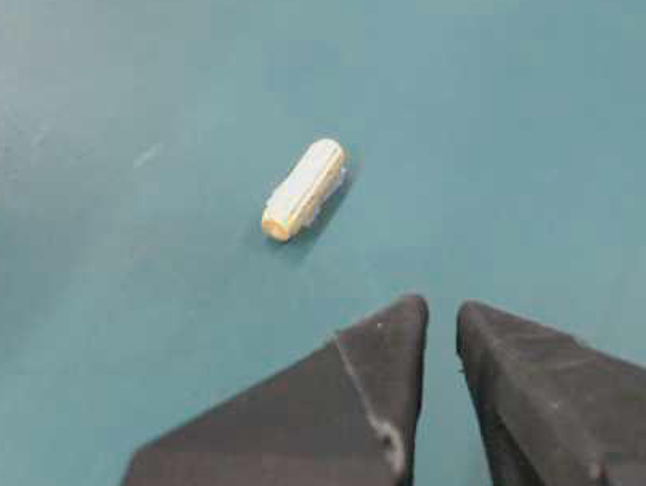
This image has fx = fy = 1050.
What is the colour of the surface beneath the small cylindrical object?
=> The surface is a blue-green teal colour.
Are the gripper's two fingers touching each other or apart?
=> Slightly apart
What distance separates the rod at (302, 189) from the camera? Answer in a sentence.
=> The camera is separated from the rod at (302, 189) by 220 mm.
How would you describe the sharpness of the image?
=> The image is somewhat soft and lacks fine detail.
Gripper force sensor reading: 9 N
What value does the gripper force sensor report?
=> The gripper force sensor reports 9 N.
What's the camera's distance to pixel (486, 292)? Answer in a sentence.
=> The distance from the camera to pixel (486, 292) is 222 mm.
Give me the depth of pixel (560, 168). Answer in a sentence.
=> The distance between the lens and pixel (560, 168) is 243 mm.
